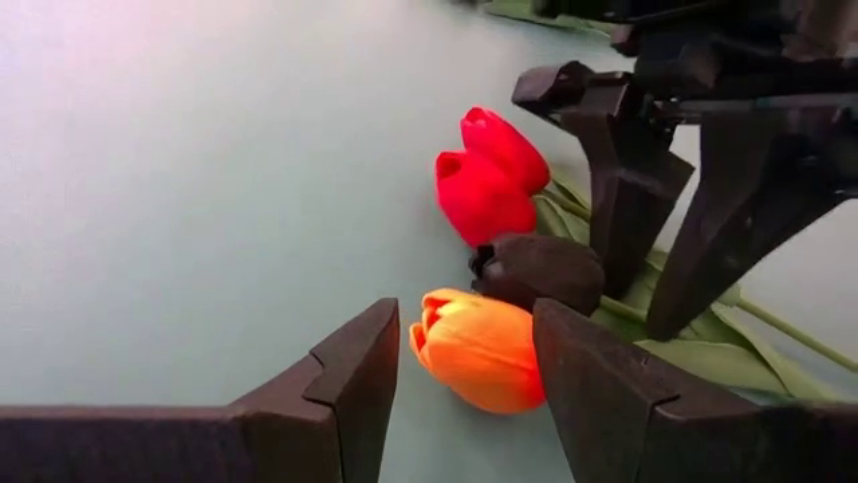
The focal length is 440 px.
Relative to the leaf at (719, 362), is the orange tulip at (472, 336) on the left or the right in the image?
Left.
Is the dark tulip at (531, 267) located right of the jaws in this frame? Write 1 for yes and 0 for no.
1
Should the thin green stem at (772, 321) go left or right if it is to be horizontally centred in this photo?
Left.
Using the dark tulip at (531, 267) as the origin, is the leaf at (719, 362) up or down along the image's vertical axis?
Down.
